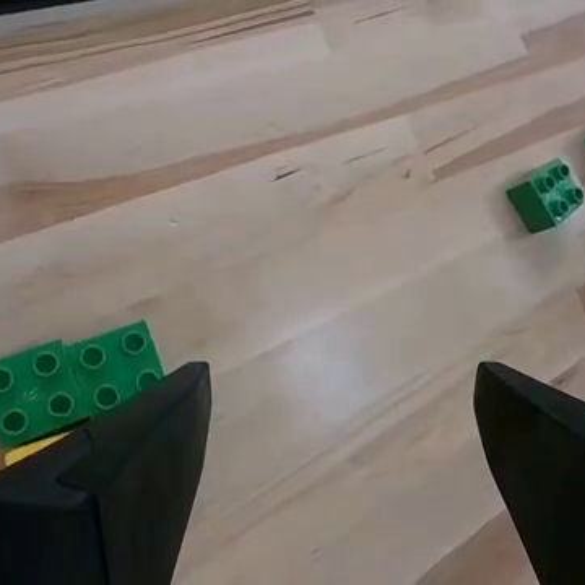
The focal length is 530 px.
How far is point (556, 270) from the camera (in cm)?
32.9
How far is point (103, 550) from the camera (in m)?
0.059
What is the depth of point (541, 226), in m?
0.317
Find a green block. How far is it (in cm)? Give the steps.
Location: (545, 197)
Edges: (519, 213), (574, 181)
Size in pixels = sqrt((574 - 519)^2 + (213 - 181)^2) = 64 px
Real size: about 3.8 cm
Distance = focal length * real size / size in pixels = 530 * 3.8 / 64 = 31.5 cm
